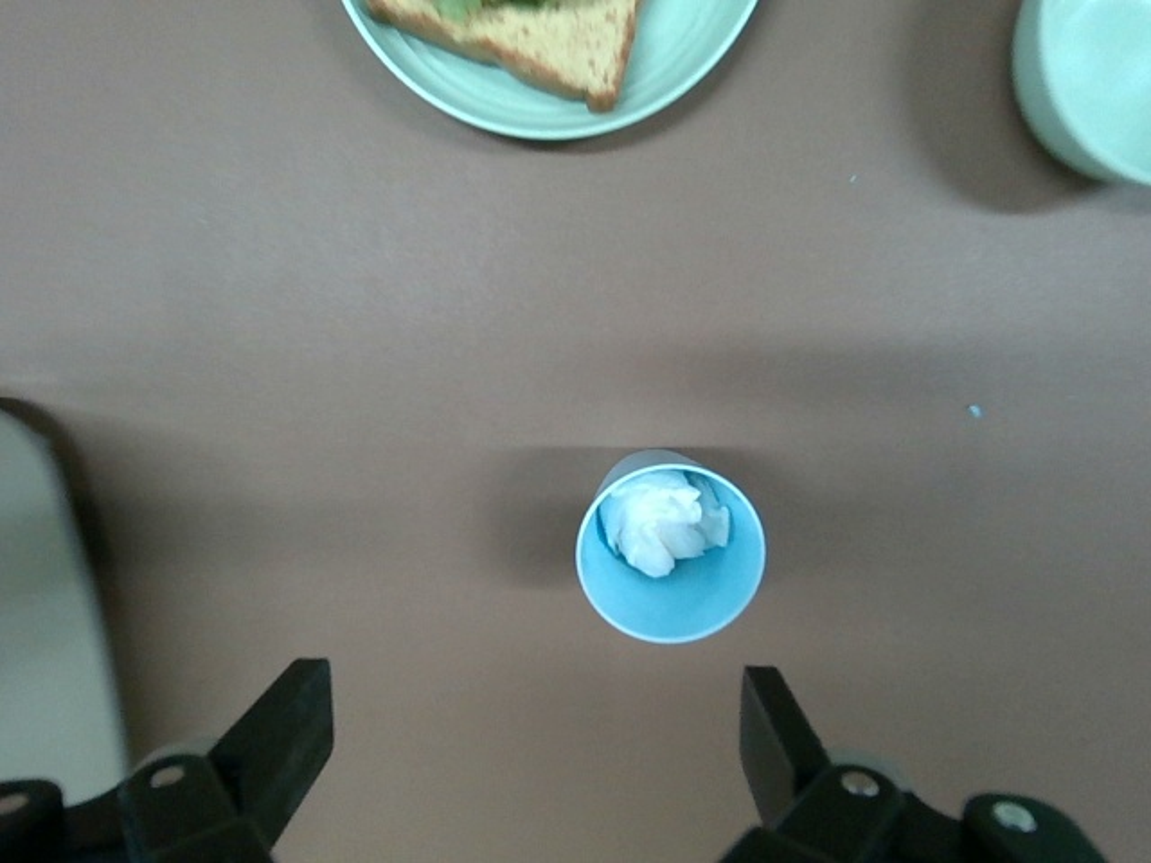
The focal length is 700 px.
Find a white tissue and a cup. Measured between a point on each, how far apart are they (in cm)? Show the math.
White tissue: at (660, 520), depth ≈ 32.1 cm
Cup: at (680, 606), depth ≈ 31.4 cm
Offset across the image ≈ 3.9 cm
Depth offset = 32.1 − 31.4 = 0.7 cm
Total distance = √(offset across the image² + depth offset²) = √(3.9² + 0.7²) = 4.0 cm
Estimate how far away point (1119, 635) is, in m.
0.377
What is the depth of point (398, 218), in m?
0.341
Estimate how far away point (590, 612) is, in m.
0.379
